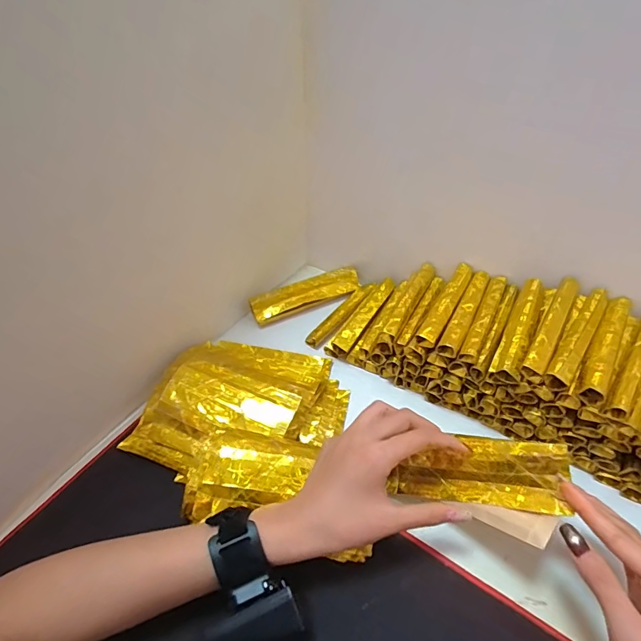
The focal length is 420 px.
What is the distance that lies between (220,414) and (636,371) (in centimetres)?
37.5

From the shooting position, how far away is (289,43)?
43.5 cm

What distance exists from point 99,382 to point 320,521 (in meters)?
0.26

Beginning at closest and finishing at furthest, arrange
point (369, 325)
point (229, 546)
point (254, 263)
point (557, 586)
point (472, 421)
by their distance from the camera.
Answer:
1. point (229, 546)
2. point (557, 586)
3. point (472, 421)
4. point (369, 325)
5. point (254, 263)

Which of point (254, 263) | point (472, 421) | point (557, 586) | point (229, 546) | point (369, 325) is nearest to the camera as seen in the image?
point (229, 546)

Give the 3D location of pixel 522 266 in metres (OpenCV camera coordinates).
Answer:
(0.350, -0.093, 0.731)

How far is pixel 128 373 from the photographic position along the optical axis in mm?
454

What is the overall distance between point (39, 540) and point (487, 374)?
42.7 cm

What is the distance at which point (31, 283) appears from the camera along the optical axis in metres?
0.28

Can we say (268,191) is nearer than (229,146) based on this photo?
No

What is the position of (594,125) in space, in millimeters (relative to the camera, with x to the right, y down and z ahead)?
(408, -290, 629)

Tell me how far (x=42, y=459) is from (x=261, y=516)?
0.737ft

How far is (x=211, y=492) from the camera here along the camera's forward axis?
363mm

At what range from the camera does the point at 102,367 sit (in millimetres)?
416

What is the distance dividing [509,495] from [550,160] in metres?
0.56

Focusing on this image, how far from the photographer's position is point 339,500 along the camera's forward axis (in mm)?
314

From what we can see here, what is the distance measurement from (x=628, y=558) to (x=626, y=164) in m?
0.58

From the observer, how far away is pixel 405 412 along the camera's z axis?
36.0 cm

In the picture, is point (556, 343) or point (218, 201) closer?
point (556, 343)

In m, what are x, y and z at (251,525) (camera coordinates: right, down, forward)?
(-0.051, 0.150, 0.309)

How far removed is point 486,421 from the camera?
0.44 m

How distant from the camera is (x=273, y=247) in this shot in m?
0.58

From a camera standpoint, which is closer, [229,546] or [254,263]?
[229,546]
